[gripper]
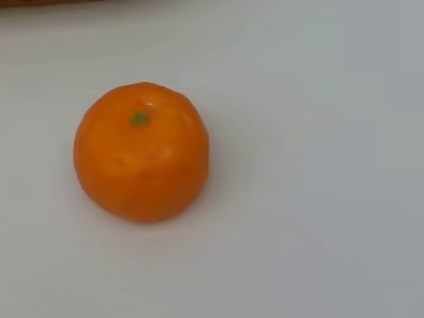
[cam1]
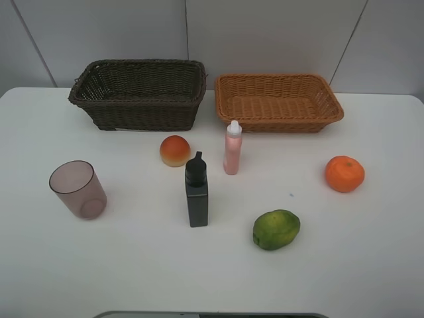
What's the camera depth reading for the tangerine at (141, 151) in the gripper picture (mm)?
388
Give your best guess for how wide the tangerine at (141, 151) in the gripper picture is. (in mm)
70
